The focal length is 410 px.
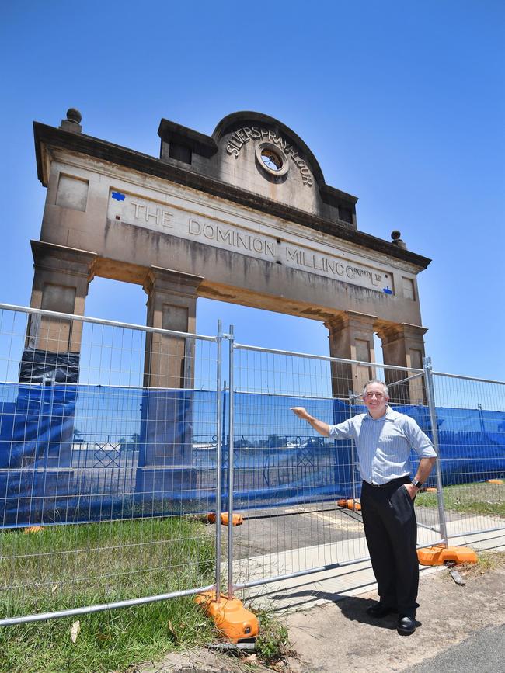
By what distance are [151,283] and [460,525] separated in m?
7.51

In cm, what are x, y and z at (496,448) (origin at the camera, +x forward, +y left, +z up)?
(830, -495, -227)

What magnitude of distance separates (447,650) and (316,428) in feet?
6.07

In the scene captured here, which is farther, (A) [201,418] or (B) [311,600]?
(A) [201,418]

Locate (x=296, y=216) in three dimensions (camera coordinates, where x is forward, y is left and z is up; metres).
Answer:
(11.30, -1.21, 3.33)

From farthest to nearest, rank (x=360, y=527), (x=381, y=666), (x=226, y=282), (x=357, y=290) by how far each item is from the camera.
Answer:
(x=357, y=290)
(x=226, y=282)
(x=360, y=527)
(x=381, y=666)

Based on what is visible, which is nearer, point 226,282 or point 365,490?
point 365,490

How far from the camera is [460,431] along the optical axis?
862cm

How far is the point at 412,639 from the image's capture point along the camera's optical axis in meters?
3.09

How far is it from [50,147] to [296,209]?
612cm

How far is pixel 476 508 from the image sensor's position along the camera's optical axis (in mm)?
7742

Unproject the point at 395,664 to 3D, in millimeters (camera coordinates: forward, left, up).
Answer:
(2736, -960, -2195)

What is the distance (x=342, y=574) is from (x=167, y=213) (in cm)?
815

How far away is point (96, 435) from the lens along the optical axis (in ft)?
14.5

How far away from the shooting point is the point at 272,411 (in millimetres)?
5254

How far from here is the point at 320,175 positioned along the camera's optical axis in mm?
12484

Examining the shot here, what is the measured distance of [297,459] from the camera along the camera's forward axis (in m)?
5.23

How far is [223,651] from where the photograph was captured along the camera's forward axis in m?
2.80

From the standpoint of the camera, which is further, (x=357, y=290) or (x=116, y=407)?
(x=357, y=290)

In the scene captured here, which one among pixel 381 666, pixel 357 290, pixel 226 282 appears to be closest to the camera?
pixel 381 666

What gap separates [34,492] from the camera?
466cm

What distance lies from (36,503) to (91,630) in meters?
2.23

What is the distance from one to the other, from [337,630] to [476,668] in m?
0.98
